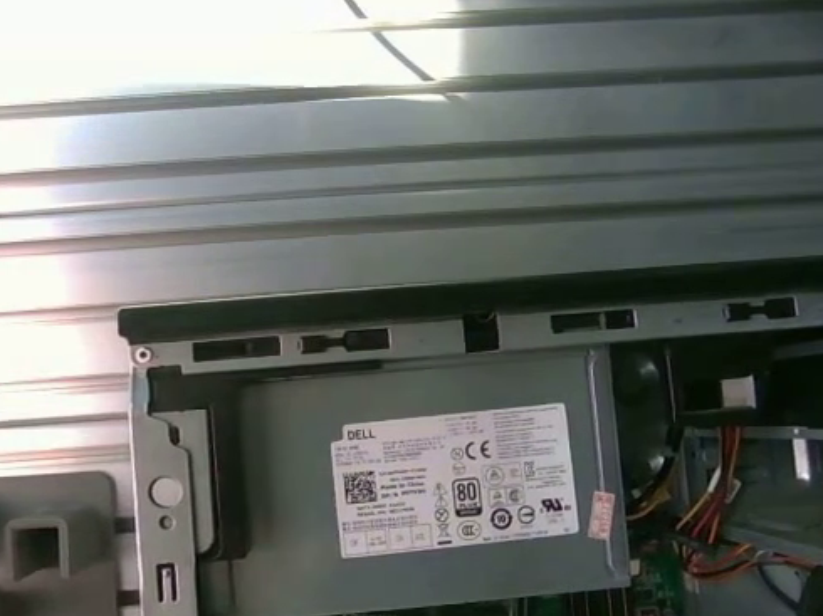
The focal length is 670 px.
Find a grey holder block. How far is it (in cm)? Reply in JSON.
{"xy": [64, 541], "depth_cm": 32.2}
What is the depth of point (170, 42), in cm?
38.4
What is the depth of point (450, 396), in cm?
21.5
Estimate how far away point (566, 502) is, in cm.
21.5
